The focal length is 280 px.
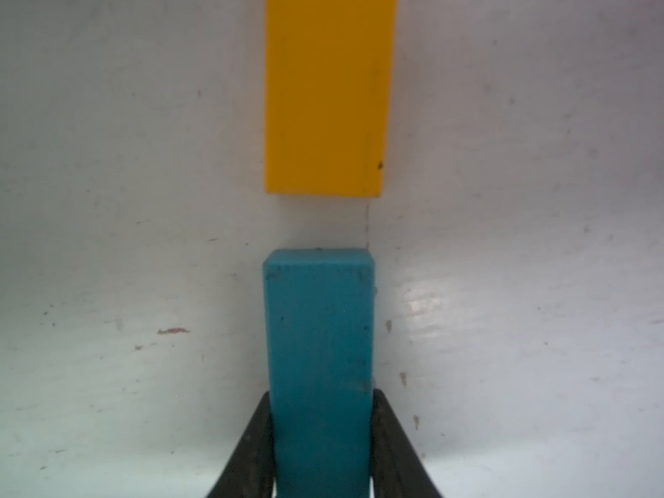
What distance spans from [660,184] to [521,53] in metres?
0.052

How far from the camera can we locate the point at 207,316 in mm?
90

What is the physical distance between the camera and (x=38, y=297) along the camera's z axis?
86 mm

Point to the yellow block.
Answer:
[328,94]

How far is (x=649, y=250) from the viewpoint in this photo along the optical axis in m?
0.084

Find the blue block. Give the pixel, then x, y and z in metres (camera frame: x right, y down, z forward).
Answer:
[321, 337], at (-0.003, 0.022, 0.076)

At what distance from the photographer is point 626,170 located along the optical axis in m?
0.079

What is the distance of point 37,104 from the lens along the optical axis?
75mm

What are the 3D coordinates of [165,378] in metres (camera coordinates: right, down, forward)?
(-0.056, 0.041, 0.094)

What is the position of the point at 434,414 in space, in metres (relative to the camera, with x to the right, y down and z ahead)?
(0.035, 0.053, 0.098)

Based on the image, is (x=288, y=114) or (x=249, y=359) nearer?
(x=288, y=114)

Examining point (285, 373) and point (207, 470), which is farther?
point (207, 470)

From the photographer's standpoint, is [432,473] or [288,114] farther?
[432,473]

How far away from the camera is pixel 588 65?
7.4 centimetres

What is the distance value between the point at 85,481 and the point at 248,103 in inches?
5.40

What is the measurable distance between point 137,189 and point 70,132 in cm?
2.2

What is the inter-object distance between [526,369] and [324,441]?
2.66 inches

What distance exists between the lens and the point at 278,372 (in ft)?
0.254

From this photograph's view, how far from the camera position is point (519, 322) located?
89 millimetres
